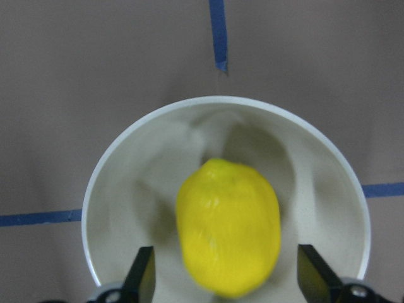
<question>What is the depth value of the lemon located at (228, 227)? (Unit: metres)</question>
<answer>0.166 metres</answer>
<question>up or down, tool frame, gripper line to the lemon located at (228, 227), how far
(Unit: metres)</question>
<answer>up 0.014 metres</answer>
